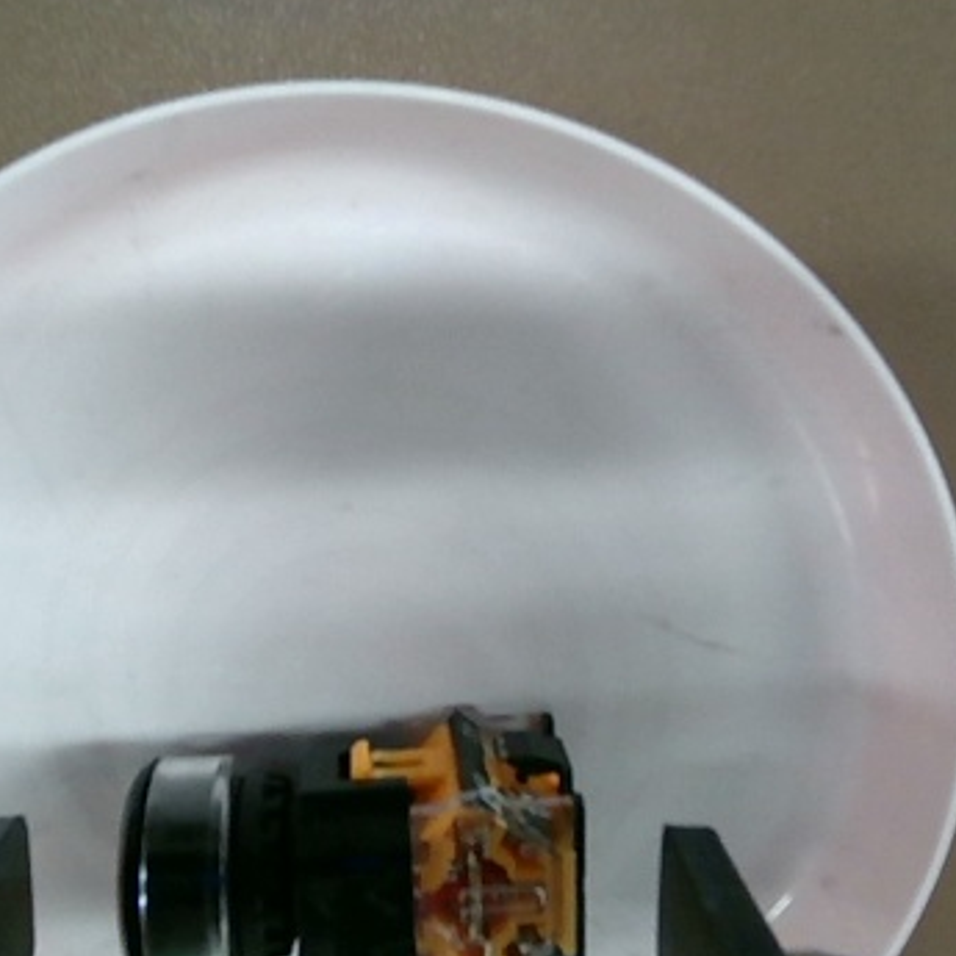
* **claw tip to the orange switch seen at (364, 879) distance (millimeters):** 12
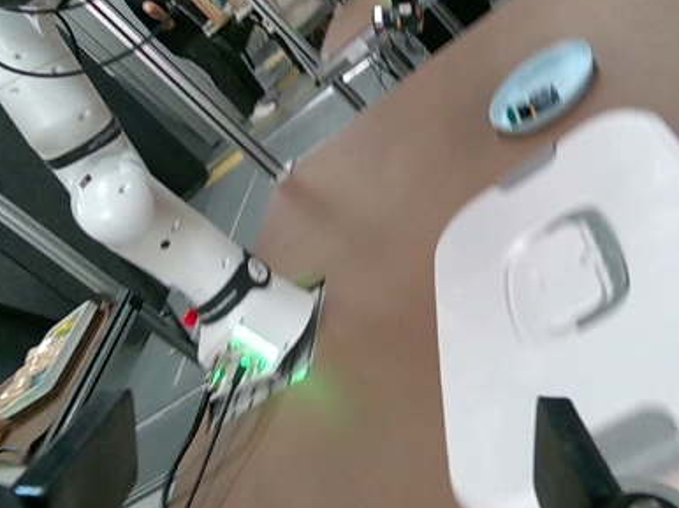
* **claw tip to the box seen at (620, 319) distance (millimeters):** 324
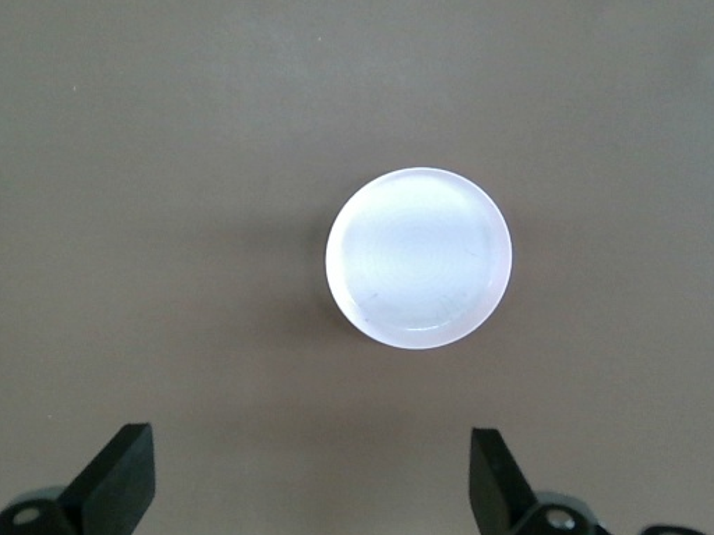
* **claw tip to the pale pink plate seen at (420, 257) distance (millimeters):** 400
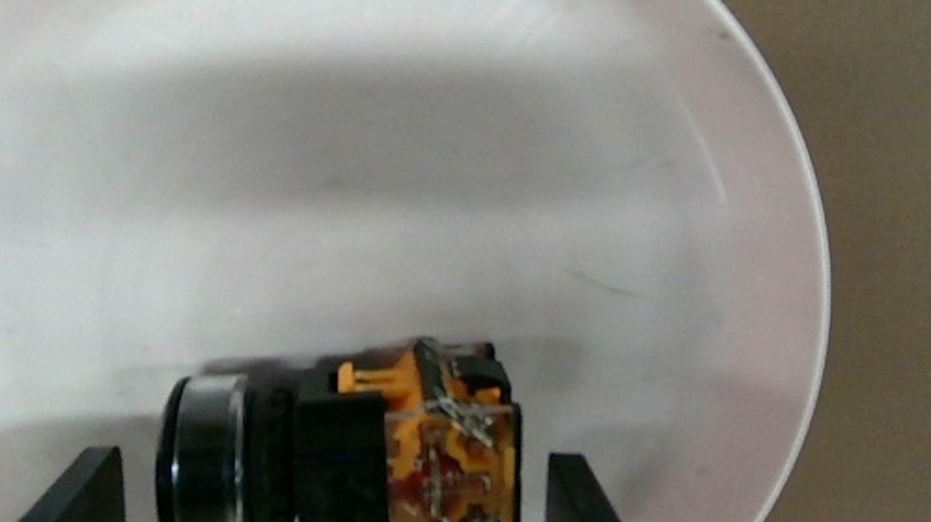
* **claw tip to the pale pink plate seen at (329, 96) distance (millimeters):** 85
